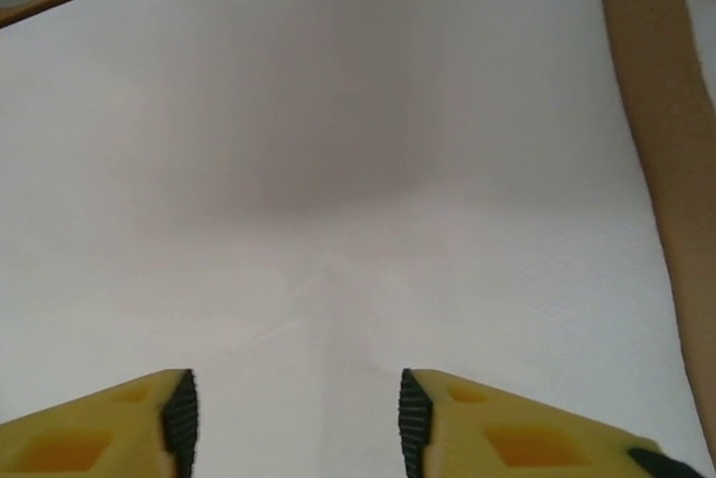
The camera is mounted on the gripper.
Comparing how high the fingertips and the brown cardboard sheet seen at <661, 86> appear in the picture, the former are lower.
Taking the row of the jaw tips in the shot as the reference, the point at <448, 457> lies below it.
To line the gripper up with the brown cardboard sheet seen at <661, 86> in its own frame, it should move 11.0 cm right and 3.6 cm up.
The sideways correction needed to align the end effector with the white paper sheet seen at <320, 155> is 0.7 cm right.
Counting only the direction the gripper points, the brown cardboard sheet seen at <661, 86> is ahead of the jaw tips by 8.5 cm.
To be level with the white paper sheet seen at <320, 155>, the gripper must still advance 8.1 cm.
